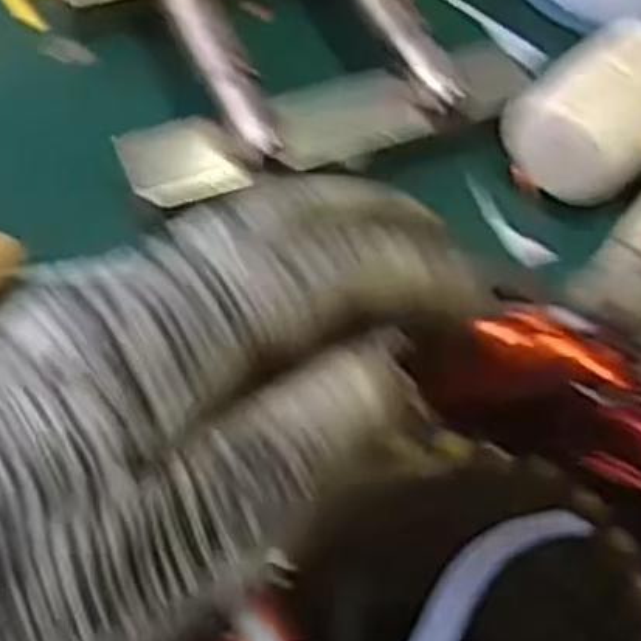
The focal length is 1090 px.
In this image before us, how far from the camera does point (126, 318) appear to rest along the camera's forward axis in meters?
0.193

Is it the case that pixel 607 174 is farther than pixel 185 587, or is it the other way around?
pixel 607 174

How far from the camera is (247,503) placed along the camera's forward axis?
182 millimetres

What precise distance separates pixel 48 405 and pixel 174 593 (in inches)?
1.45

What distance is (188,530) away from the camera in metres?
0.181

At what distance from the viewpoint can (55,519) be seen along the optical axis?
0.576ft

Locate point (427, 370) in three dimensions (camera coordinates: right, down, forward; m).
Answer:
(0.025, 0.011, 0.257)

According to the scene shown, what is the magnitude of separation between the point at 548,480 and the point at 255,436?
10.8 centimetres

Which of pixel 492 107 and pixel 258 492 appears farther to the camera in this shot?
pixel 492 107

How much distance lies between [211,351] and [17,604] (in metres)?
0.051

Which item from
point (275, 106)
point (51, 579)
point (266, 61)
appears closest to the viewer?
point (51, 579)

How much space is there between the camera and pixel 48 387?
0.185 meters

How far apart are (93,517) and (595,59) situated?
0.401 metres

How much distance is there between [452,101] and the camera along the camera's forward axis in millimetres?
503

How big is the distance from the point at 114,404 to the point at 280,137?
0.310 metres

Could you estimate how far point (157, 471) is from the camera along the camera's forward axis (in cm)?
18.7

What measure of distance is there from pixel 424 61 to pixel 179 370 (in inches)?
13.83

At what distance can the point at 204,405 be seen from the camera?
7.56 inches

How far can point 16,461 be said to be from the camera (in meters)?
0.178

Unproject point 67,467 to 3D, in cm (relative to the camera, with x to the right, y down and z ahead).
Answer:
(-4.1, 2.4, 17.9)

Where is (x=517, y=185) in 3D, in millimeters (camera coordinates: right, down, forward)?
(93, -63, 510)

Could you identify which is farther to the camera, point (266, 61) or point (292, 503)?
point (266, 61)

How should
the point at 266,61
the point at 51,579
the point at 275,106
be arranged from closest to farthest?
the point at 51,579
the point at 275,106
the point at 266,61
